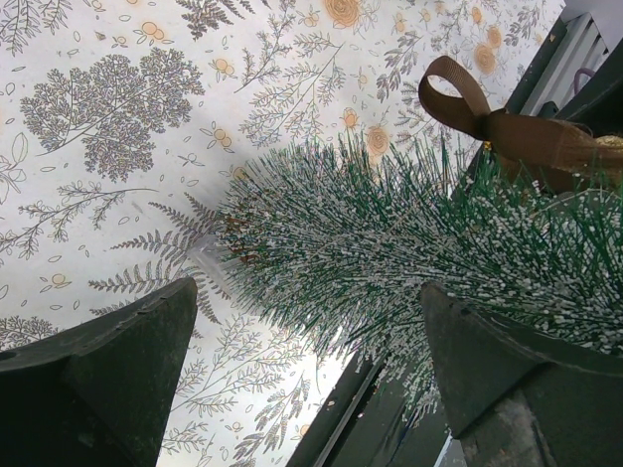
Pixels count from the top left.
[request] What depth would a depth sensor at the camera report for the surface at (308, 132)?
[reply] That's 37 cm.
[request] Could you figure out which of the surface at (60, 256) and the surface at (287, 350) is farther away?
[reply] That's the surface at (287, 350).
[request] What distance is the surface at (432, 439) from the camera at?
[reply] The surface at (432, 439) sits about 42 cm away.
